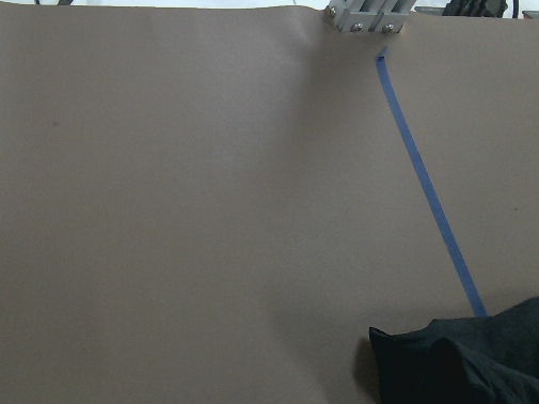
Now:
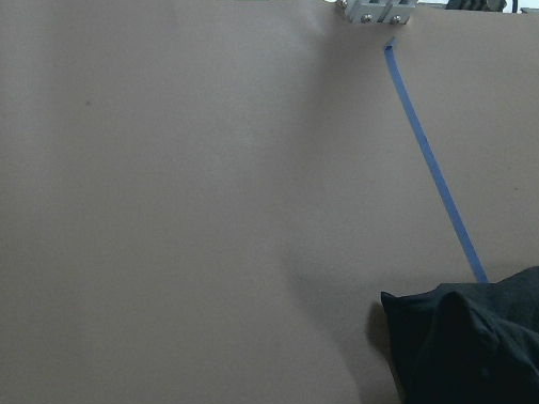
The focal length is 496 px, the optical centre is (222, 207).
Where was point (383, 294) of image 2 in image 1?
[372, 330]
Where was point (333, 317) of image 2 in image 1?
[318, 356]
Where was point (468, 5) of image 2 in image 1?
[466, 9]
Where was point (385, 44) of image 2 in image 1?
[377, 54]
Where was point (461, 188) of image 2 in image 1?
[457, 210]
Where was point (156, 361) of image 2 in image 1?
out of view
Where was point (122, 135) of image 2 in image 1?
[92, 158]
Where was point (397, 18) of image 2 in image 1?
[389, 27]
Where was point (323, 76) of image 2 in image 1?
[311, 90]
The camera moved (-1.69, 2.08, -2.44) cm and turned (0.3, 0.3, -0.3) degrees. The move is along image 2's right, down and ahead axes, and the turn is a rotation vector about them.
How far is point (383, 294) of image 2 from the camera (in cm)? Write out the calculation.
In image 1: (372, 330)
Lens distortion: small
Without the rotation = (372, 330) rotated by (-0.3, -0.3, 0.3) degrees = (369, 333)
Shift in y = 333 - 294 = 39 px
Pixels from centre = 333 - 207 = 126 px
Depth = (focal length * move down - pixels from centre * move ahead) / shift = (496 * 2.08 - 126 * (-2.44)) / 39 = (1031.68 - (-307.44)) / 39 = 1339.12 / 39 = 34.3 cm
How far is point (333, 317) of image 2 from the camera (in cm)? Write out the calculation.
In image 1: (318, 356)
Lens distortion: small
Without the rotation = (318, 356) rotated by (-0.3, -0.3, 0.3) degrees = (315, 359)
Shift in y = 359 - 317 = 42 px
Pixels from centre = 359 - 207 = 152 px
Depth = (focal length * move down - pixels from centre * move ahead) / shift = (496 * 2.08 - 152 * (-2.44)) / 42 = (1031.68 - (-370.88)) / 42 = 1402.56 / 42 = 33.4 cm
